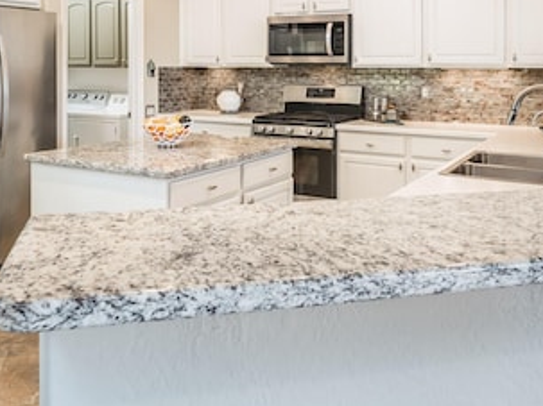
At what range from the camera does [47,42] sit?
4.30 metres

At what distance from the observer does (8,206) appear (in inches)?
166

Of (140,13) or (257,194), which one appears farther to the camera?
(140,13)

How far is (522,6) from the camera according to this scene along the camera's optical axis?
4.34m

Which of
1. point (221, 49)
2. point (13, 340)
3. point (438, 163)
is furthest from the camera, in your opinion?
point (221, 49)

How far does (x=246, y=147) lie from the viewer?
11.6ft

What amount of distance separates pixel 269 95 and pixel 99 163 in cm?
311

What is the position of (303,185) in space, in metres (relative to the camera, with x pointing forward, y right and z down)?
(5.07, 0.25, -0.15)

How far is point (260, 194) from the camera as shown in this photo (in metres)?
3.63

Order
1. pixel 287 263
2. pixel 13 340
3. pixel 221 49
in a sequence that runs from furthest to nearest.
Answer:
pixel 221 49
pixel 13 340
pixel 287 263

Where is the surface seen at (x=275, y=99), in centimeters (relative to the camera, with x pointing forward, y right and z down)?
(585, 3, -96)

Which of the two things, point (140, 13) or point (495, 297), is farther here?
point (140, 13)

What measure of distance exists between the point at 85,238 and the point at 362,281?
37 centimetres

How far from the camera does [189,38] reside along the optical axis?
5748 millimetres

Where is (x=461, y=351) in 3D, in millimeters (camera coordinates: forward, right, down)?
(983, 281, 217)

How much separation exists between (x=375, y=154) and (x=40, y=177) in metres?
2.51

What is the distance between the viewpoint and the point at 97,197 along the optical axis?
9.98ft

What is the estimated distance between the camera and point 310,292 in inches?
27.8

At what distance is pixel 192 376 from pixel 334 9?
458cm

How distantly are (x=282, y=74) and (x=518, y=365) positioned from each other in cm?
496

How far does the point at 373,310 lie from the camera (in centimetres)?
94

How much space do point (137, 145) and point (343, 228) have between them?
2784 mm

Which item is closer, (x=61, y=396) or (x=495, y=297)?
(x=61, y=396)
